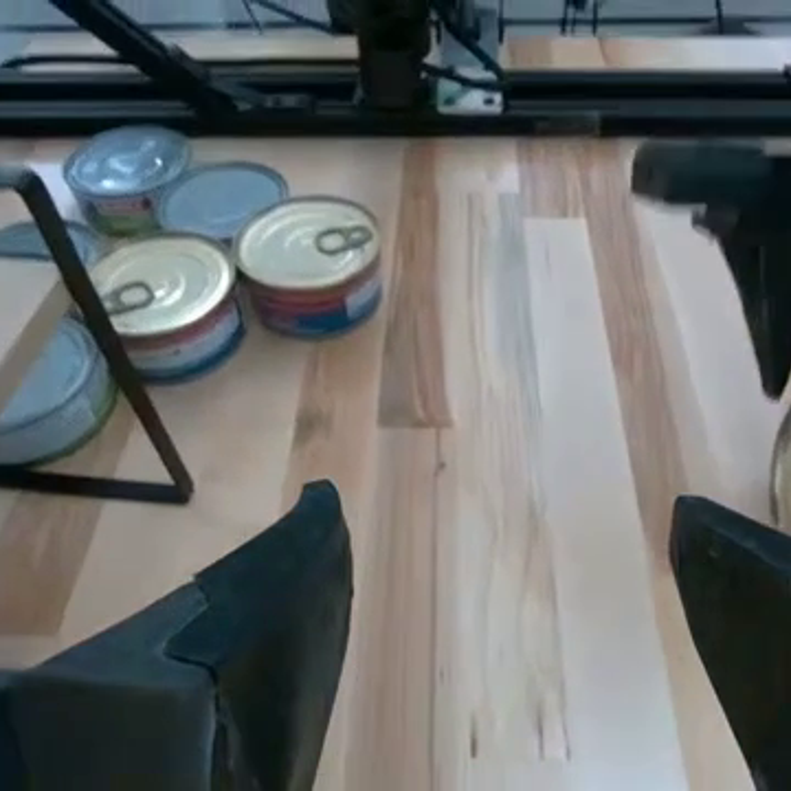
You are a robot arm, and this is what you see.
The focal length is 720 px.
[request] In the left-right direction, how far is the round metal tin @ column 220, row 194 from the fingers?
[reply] Close to 6.4 inches to the left.
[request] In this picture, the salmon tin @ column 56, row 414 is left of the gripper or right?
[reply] Left, as far as I can tell.
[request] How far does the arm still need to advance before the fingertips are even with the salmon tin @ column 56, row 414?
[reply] The salmon tin @ column 56, row 414 is 9.0 inches ahead.
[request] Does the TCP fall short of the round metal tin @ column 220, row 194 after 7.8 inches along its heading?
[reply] yes
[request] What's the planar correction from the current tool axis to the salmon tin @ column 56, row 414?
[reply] Move 8.2 inches to the left and 2.9 inches down.
